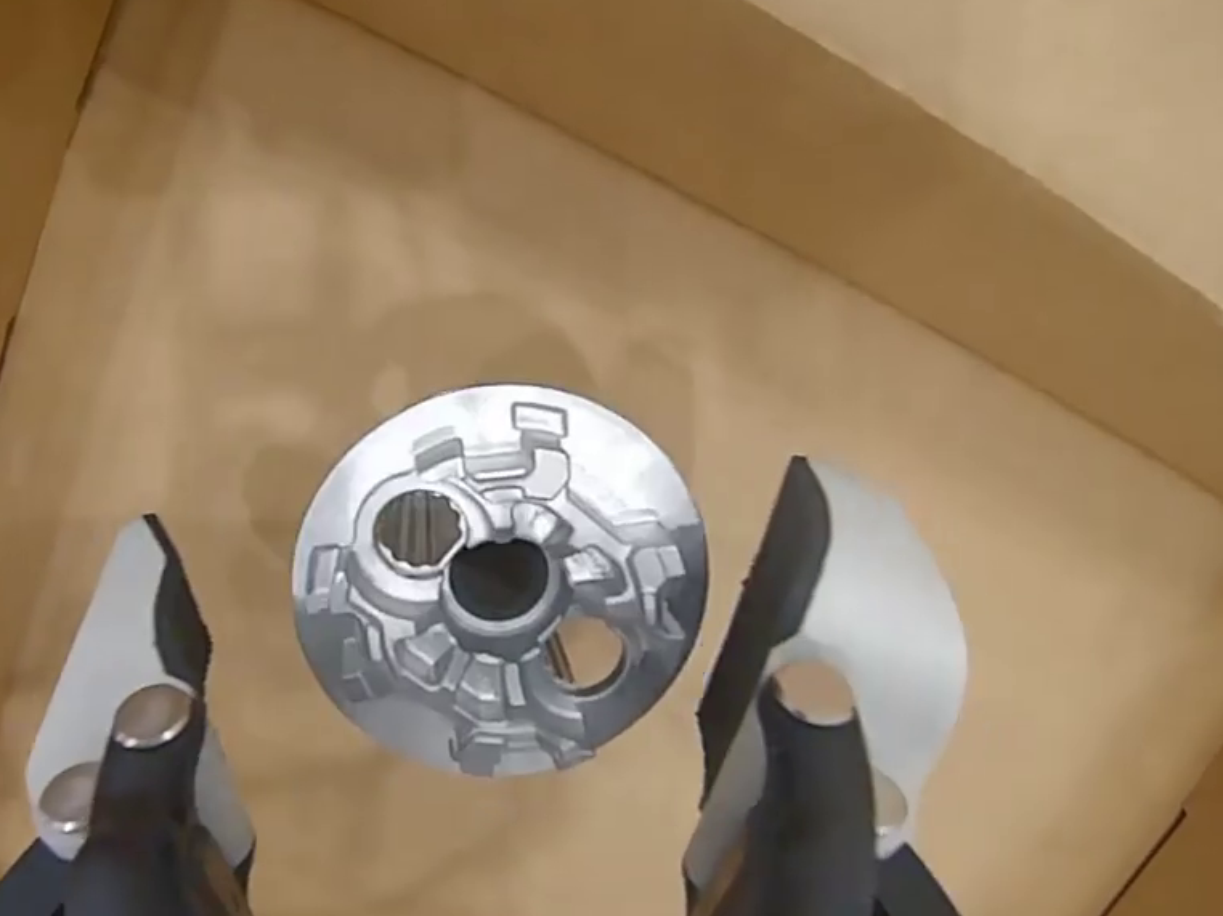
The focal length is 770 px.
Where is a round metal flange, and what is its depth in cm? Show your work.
Location: (576, 557)
Endpoints: (356, 723), (644, 435)
Apparent size = √((644 - 356)² + (723 - 435)²) = 407 px
Physical size ≈ 6.7 cm
Depth = focal length · physical size / apparent size = 770 · 6.7 / 407 = 12.7 cm
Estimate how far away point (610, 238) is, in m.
0.170
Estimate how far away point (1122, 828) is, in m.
0.209
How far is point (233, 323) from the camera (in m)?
0.168
